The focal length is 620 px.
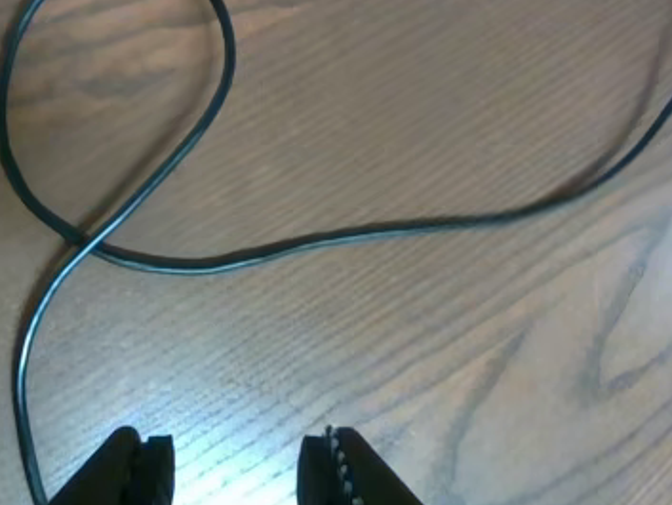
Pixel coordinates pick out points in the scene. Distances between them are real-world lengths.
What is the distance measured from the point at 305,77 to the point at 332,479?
0.215 m

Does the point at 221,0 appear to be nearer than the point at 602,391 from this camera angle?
Yes

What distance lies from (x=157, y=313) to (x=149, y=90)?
0.090m

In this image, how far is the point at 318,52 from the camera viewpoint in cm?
27.6

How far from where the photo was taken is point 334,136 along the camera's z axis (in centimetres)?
27.6

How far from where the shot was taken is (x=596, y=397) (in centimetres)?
32.6

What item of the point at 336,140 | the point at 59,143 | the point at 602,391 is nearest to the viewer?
the point at 59,143

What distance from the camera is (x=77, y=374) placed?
8.75 inches

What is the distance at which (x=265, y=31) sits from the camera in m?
0.266

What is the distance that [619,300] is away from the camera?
1.107ft

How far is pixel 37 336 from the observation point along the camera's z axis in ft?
0.712

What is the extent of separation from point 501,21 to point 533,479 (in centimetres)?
22.1

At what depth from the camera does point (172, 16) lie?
24.8 centimetres

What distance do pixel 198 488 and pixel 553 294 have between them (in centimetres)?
19.1

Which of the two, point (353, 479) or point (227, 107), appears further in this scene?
point (227, 107)

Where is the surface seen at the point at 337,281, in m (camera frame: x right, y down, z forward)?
(0.000, 0.012, 0.272)

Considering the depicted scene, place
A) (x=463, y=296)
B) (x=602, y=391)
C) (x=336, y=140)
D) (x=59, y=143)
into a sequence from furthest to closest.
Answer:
(x=602, y=391) > (x=463, y=296) > (x=336, y=140) > (x=59, y=143)

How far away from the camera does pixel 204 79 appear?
9.94 inches

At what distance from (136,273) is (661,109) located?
0.294 metres

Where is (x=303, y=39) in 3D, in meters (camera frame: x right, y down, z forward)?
(-0.015, -0.094, 0.273)

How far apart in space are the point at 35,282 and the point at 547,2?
284 millimetres

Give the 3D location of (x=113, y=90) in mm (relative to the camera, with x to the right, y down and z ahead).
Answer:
(-89, -65, 236)

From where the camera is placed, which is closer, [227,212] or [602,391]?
[227,212]
